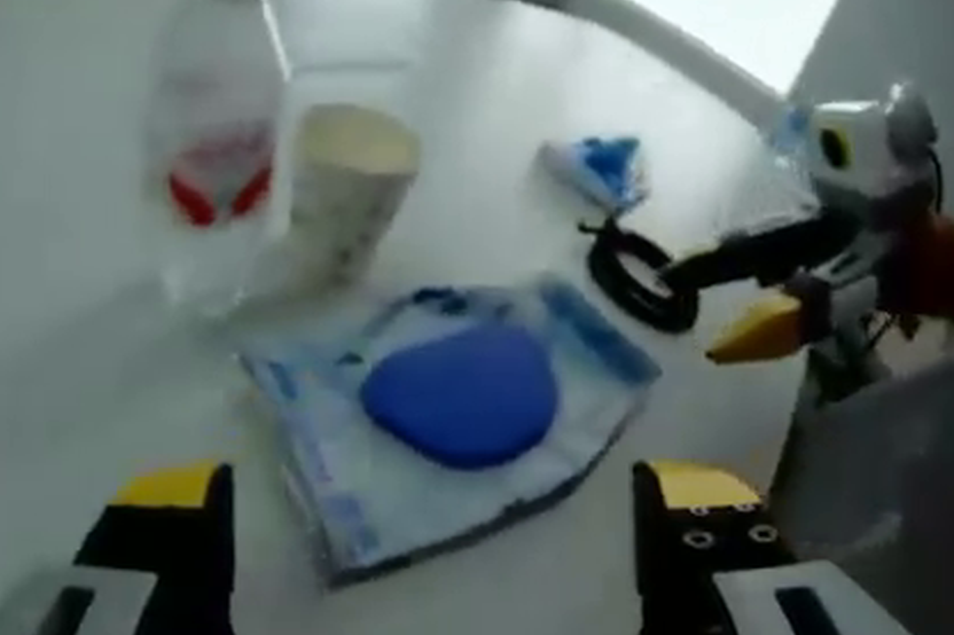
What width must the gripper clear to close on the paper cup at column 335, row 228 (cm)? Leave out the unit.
5.3
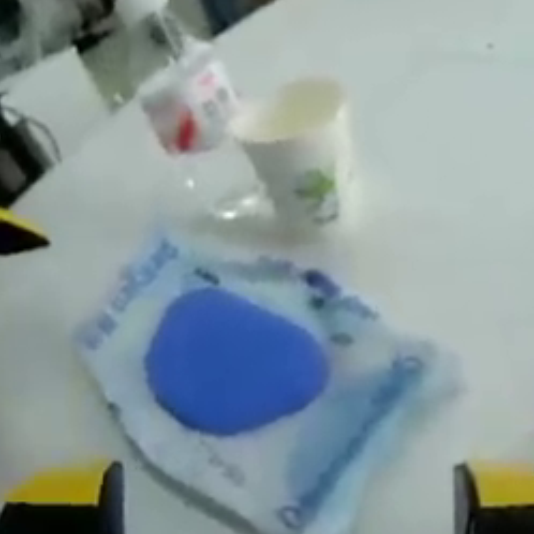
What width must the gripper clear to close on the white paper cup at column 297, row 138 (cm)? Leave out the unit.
5.6
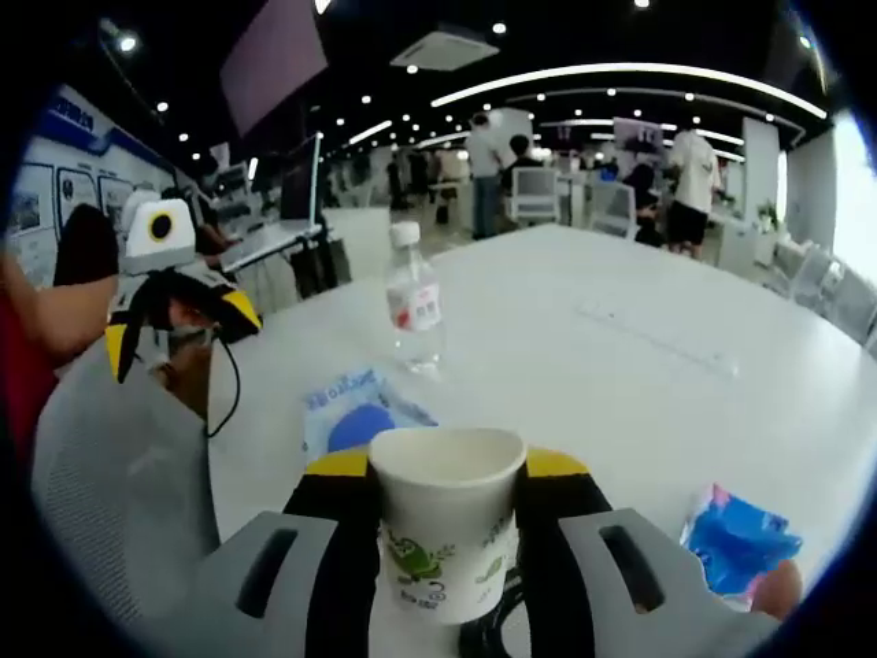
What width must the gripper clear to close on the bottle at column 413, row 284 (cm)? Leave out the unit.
5.6
